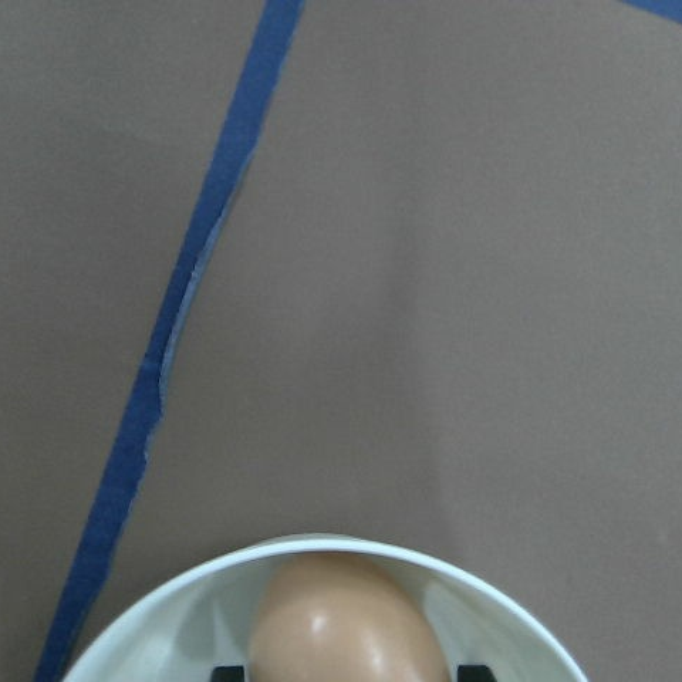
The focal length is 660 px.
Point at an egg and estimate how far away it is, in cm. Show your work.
Pixel: (334, 621)
Edge pixels: (256, 617), (424, 617)
Apparent span = 424 - 256 = 168 px
Real span: about 4.0 cm
Distance from the camera = focal length * real span / apparent span = 660 * 4.0 / 168 = 15.7 cm
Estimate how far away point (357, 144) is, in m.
0.176
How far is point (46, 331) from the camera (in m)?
0.175
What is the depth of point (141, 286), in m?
0.176
